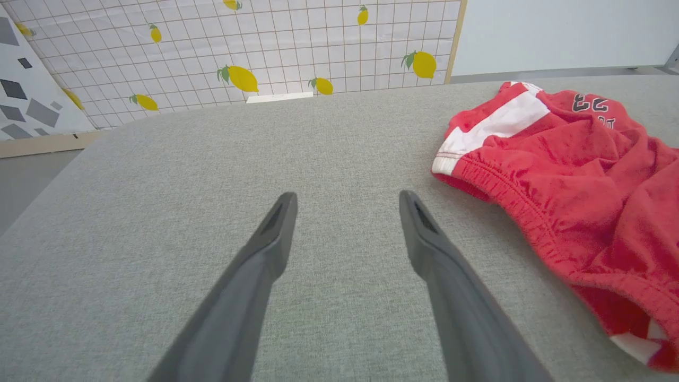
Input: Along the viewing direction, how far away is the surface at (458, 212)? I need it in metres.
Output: The surface at (458, 212) sits about 0.202 metres away.
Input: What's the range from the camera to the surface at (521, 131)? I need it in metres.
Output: Approximately 0.249 metres.
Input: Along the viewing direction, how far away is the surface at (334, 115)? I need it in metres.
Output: Roughly 0.327 metres.
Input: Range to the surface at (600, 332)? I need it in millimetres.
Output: 140 millimetres or so.
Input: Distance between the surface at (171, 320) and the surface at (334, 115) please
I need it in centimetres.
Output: Best guess: 26.0 centimetres.
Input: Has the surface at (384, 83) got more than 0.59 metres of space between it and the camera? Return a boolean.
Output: true
